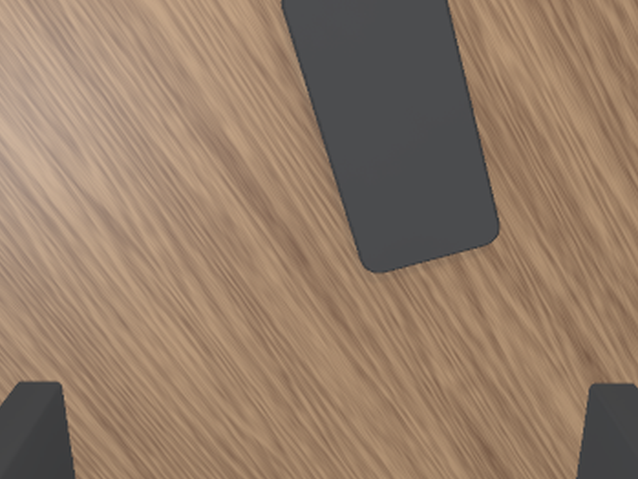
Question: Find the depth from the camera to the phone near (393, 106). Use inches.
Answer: about 12.7 inches

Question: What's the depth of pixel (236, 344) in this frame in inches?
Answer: about 15.1 inches

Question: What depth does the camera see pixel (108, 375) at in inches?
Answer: about 15.5 inches

